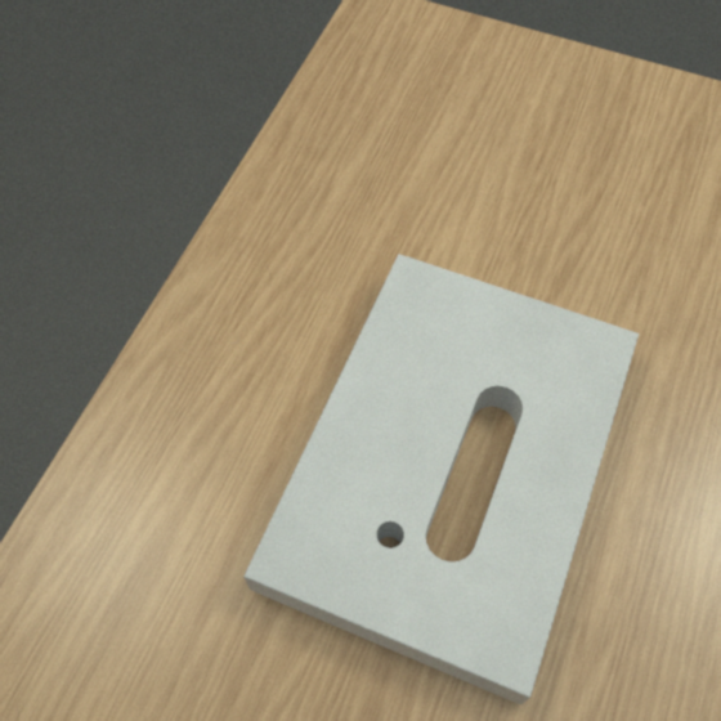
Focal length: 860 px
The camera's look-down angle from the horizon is 61°.
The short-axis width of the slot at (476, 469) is 25 millimetres.
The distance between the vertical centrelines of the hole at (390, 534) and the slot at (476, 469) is 57 millimetres.
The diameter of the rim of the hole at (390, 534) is 14 millimetres.
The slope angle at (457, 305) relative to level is 0°.
